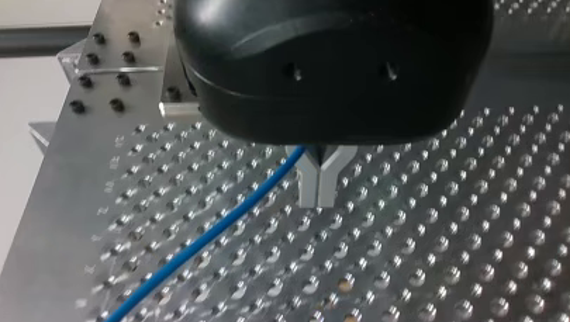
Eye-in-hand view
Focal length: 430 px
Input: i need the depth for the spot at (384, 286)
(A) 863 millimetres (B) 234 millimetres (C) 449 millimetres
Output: (B) 234 millimetres
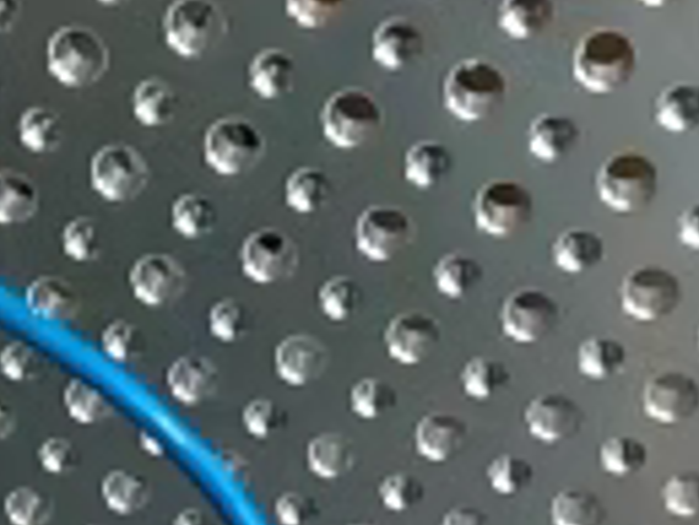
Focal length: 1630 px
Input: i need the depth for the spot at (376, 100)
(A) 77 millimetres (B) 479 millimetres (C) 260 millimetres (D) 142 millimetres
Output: (C) 260 millimetres
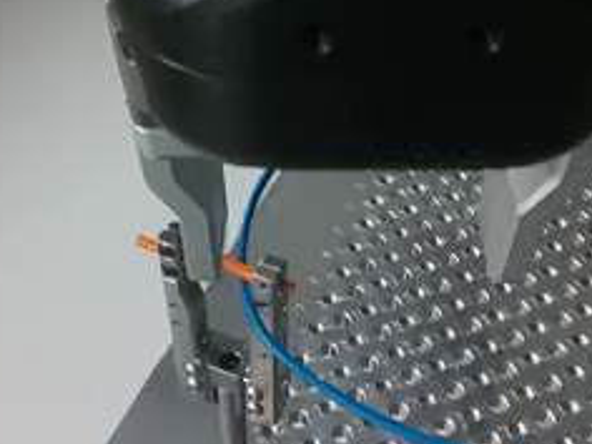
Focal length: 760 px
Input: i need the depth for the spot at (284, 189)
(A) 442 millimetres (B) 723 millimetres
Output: (A) 442 millimetres
